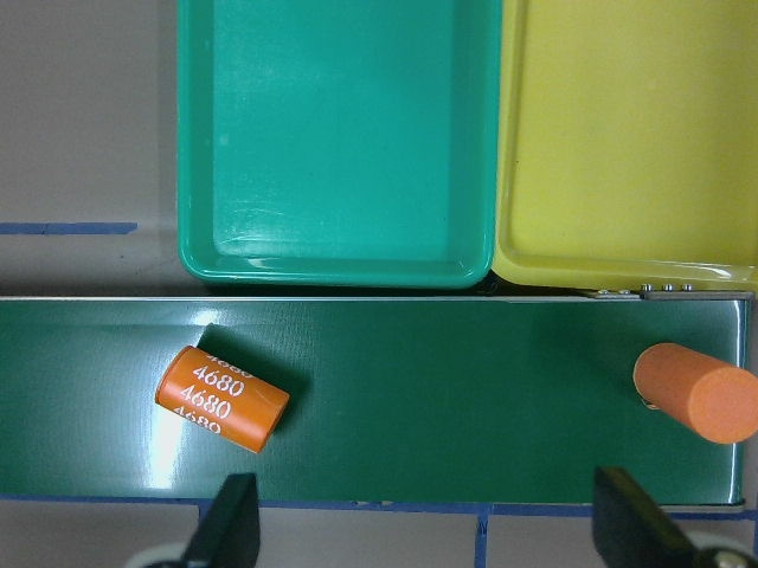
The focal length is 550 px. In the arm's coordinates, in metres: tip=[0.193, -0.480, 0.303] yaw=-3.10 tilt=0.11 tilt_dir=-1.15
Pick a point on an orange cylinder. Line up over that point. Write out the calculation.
Orange cylinder: at (217, 395)
Going straight down, the gripper lands at: (412, 360)
Offset right in the picture ≈ -0.133 m
Offset up in the picture ≈ -0.017 m
Picture right, in the arm's axes = (cos(yaw), sin(yaw)) = (cos(-3.10), sin(-3.10)) = (-0.999, -0.042)
Picture up, in the arm's axes = (-sin(yaw), cos(yaw)) = (0.042, -0.999)
Move = offset right * picture right + offset up * picture up = -0.133 * (-0.999, -0.042) + (-0.017) * (0.042, -0.999) = (0.132, 0.023) m
Goal = tip + move = (0.193, -0.480) + (0.132, 0.023) = (0.325, -0.457) m
Length of the move = sqrt(0.132^2 + 0.023^2) = 0.134 m
Lined up before moving (within 0.02 m)? 0.134 >= 0.02, so no
